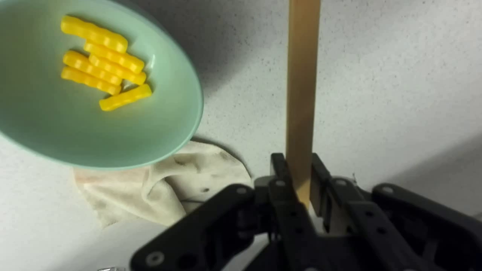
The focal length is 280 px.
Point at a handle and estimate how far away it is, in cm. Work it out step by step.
Position in the image: (303, 94)
Edges: (286, 104), (315, 104)
Size in pixels = 315 - 286 = 29 px
Real size ≈ 1.5 cm
Distance = focal length * real size / size in pixels = 280 * 1.5 / 29 = 14.5 cm
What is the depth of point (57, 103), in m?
0.27
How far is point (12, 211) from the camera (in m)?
0.47
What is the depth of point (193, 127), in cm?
24.7
